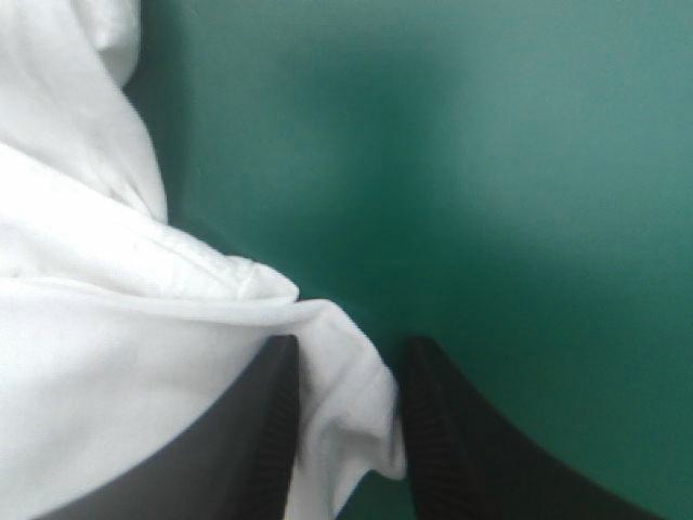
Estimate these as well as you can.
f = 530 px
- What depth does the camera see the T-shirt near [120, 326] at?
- 4.2in
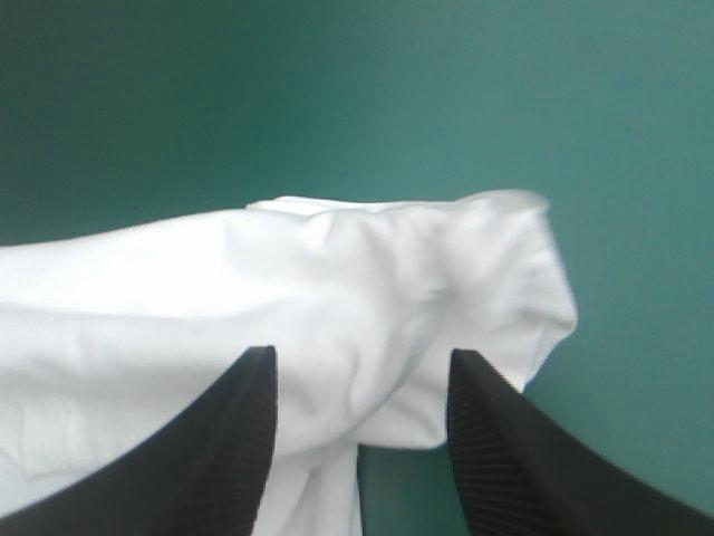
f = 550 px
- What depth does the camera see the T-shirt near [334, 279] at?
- 7.5in
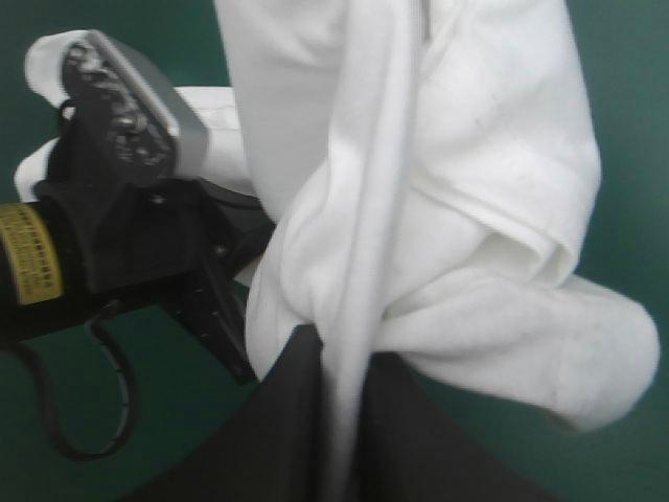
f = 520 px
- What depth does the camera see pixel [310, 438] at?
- 3.2in
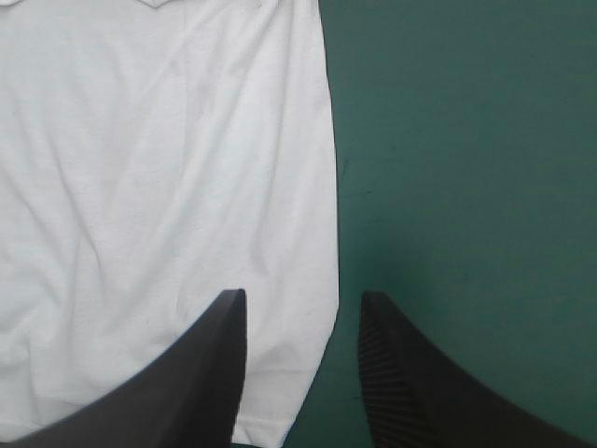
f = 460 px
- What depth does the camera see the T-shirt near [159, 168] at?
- 14.3in
